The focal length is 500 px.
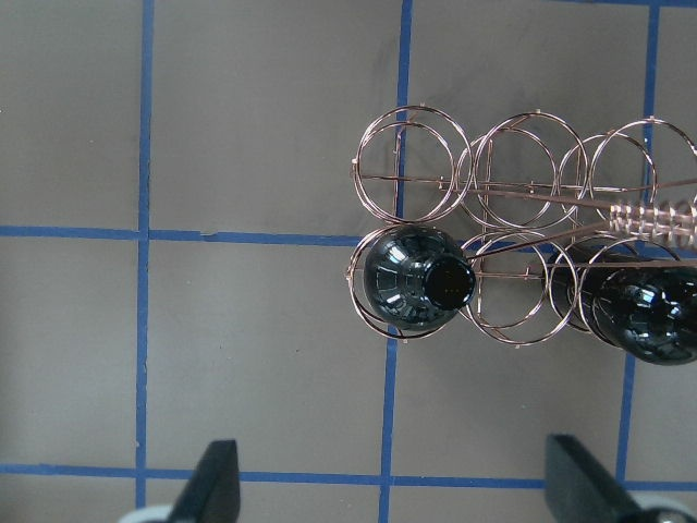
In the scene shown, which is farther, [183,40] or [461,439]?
[461,439]

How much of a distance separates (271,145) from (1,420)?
38.1 cm

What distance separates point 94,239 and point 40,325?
0.100 m

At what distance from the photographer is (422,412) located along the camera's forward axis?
19.70 inches

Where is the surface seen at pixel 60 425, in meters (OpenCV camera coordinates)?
(-0.292, 0.166, 0.496)

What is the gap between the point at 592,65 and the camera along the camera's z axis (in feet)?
1.568

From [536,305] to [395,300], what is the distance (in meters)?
0.185

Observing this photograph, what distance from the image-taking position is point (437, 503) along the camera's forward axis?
508mm

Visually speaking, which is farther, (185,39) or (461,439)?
(461,439)

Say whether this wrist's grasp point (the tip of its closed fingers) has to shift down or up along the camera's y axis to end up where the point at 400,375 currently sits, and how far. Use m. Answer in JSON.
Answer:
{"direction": "down", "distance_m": 0.056}

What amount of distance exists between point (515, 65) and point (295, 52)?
20.9cm

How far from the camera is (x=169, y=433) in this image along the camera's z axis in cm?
49.8

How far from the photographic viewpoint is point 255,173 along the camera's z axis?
0.481 metres

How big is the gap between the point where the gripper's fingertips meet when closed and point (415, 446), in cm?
36.9

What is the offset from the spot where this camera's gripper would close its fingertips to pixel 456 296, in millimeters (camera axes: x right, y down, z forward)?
(37, -42, 75)

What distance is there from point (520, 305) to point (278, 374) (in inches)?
9.71

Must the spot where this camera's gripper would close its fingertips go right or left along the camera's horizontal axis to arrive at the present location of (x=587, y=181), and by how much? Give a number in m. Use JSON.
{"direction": "right", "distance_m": 0.166}

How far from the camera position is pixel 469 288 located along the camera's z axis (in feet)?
0.770

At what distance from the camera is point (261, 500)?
1.655ft

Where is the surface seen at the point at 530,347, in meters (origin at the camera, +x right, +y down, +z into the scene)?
(0.174, 0.088, 0.497)

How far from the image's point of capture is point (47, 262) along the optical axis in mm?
484

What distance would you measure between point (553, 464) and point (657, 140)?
1.482ft

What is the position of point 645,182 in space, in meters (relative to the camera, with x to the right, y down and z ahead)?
(0.281, -0.073, 0.487)

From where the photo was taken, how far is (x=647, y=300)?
32.8 cm
